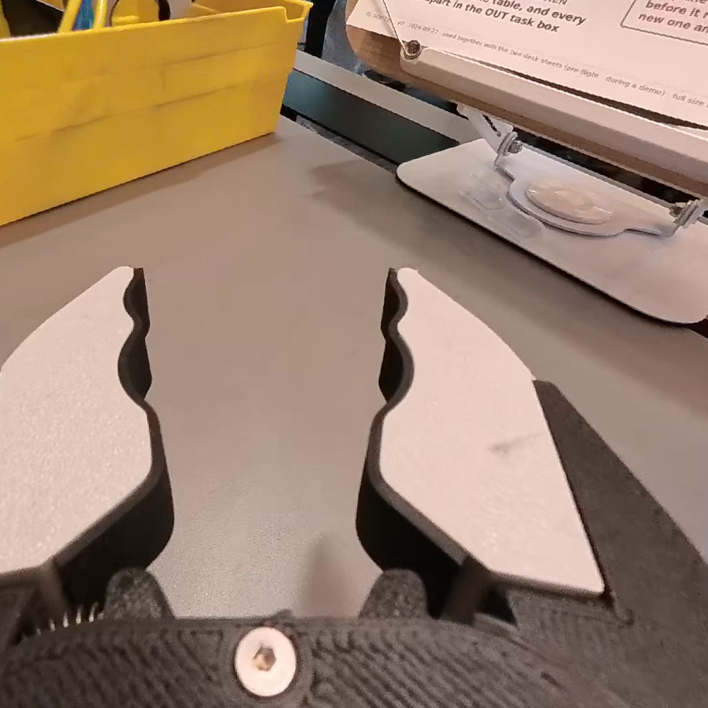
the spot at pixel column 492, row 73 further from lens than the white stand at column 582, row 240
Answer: No.
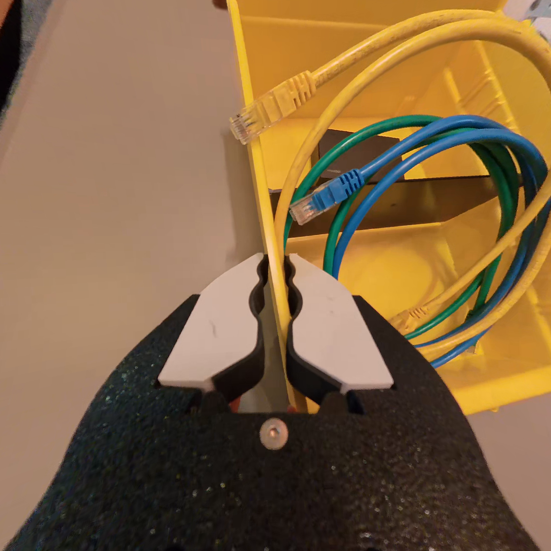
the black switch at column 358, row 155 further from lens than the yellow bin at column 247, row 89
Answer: Yes.
